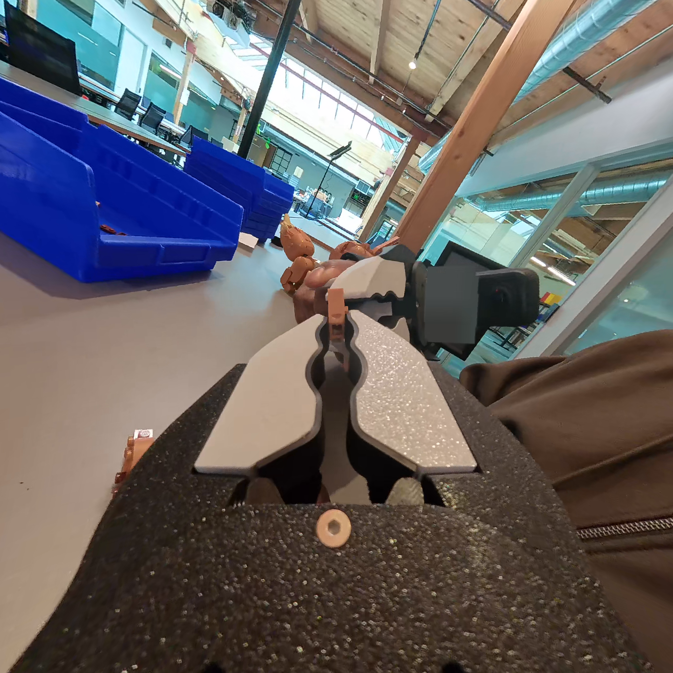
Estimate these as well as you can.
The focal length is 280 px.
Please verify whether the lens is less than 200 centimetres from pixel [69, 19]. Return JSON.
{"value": false}
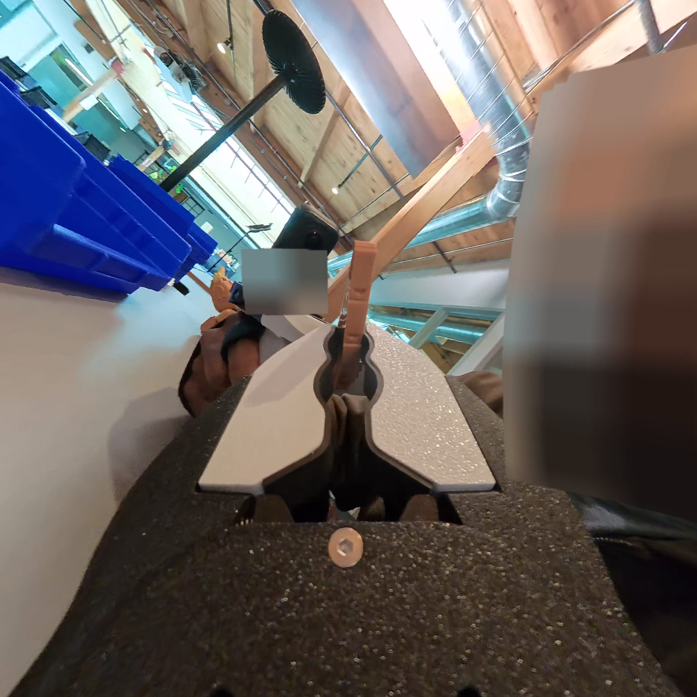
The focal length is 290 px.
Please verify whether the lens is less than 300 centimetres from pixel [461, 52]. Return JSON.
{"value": true}
